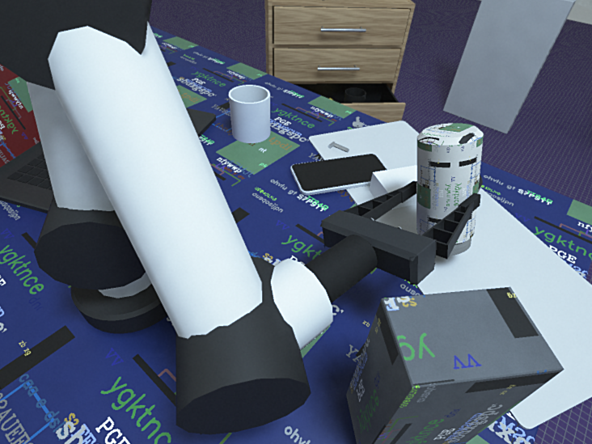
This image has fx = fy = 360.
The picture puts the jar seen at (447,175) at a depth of 16 in.
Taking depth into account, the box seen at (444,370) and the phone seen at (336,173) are 17 in apart.
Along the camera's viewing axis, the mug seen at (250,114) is 25 in out.
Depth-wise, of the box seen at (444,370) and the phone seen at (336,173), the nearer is the box.
